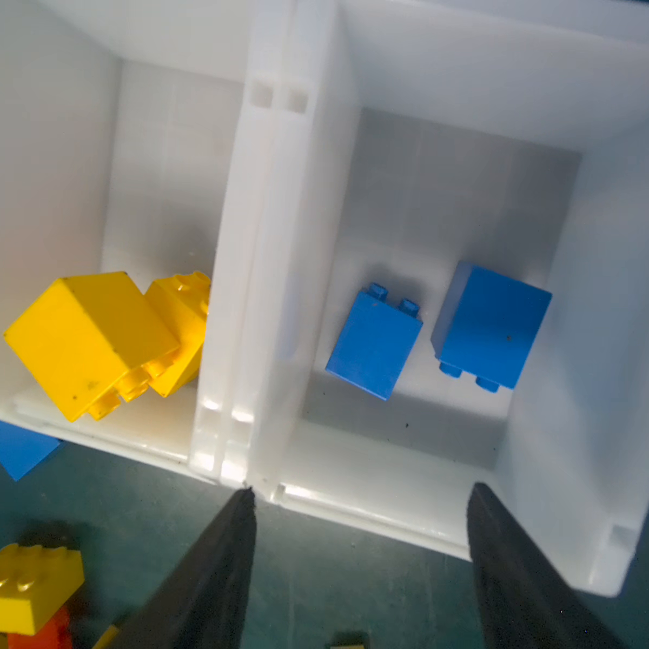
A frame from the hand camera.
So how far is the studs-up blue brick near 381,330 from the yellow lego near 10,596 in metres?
0.234
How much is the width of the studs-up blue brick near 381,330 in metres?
0.032
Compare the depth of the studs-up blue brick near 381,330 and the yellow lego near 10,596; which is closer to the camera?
studs-up blue brick
